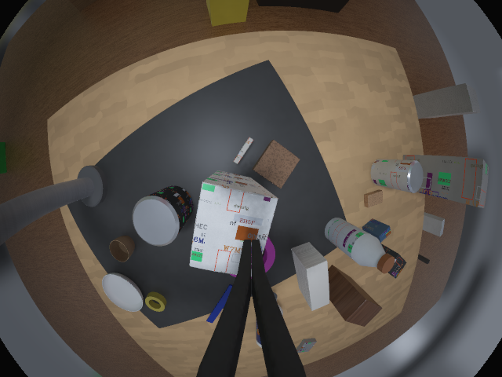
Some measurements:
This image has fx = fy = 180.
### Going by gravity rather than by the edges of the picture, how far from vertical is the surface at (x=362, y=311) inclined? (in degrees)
90°

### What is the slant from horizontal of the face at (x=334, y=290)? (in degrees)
90°

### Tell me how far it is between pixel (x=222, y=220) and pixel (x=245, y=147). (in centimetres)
18.7 cm

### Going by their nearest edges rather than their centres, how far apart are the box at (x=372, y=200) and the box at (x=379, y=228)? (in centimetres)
4.1 cm

